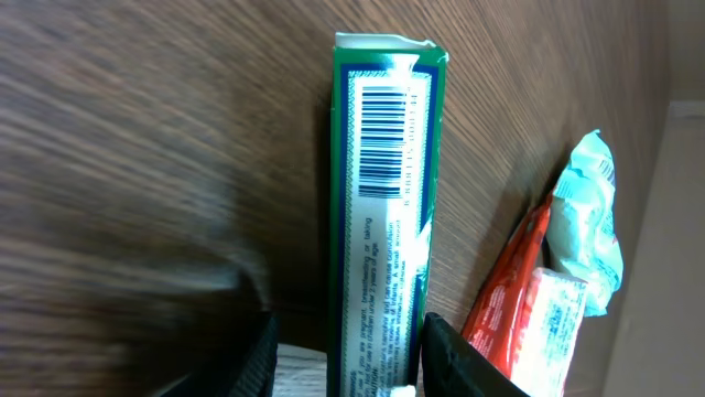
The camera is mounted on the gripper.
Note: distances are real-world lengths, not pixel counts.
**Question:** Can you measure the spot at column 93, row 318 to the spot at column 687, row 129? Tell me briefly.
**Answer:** About 0.854 m.

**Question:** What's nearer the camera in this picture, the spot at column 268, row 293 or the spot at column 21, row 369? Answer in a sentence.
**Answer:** That would be the spot at column 21, row 369.

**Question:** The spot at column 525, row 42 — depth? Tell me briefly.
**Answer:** Around 0.193 m.

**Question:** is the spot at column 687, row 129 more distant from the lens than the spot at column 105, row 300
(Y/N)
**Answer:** Y.

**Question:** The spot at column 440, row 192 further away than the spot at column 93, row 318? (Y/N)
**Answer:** Y.

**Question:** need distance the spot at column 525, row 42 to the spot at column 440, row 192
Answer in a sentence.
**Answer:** My estimate is 0.107 m.

